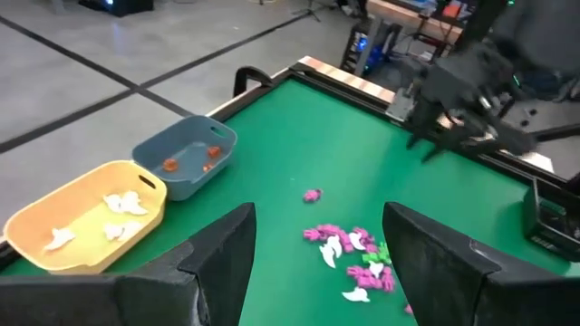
The surface at 360,206 has a depth from the camera of 52.1 centimetres.
The distance from the camera to the surface at 544,169 is 70.6 centimetres.
In camera coordinates, the surface at 346,56 has a depth of 258.8 centimetres.
Of the surface at 292,248 and the surface at 311,30, the one farther from the camera is the surface at 311,30.
